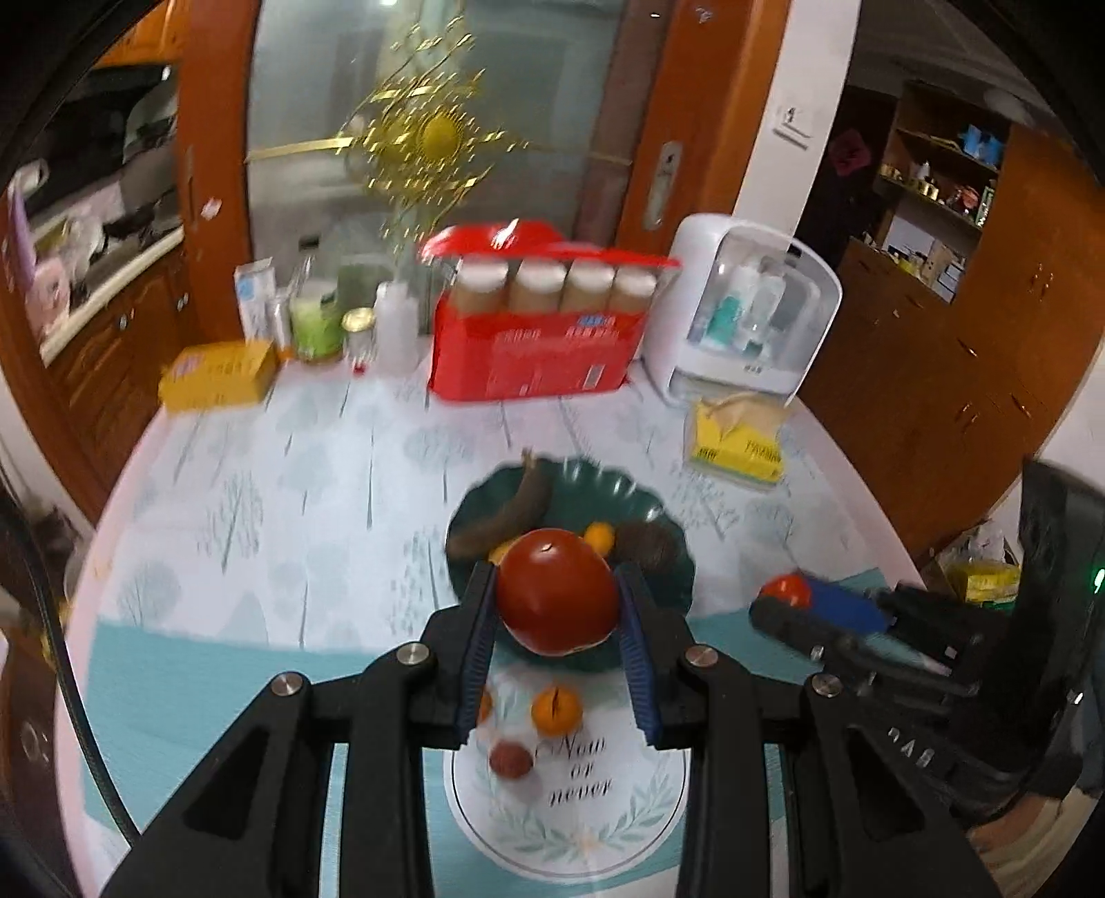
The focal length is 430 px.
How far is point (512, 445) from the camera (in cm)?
50.6
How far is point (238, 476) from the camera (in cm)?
39.3
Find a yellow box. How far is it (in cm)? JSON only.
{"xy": [217, 373], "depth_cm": 44.1}
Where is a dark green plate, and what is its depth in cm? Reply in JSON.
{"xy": [606, 486], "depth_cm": 46.2}
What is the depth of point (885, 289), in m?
1.39
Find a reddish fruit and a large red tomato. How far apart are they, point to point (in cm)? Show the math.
Reddish fruit: at (511, 758), depth ≈ 25.0 cm
Large red tomato: at (556, 592), depth ≈ 10.0 cm
Offset in the image plane ≈ 17.9 cm
Depth offset = 25.0 - 10.0 = 15.0 cm
Straight-line distance = √(offset in the image plane² + depth offset²) = √(17.9² + 15.0²) = 23.4 cm
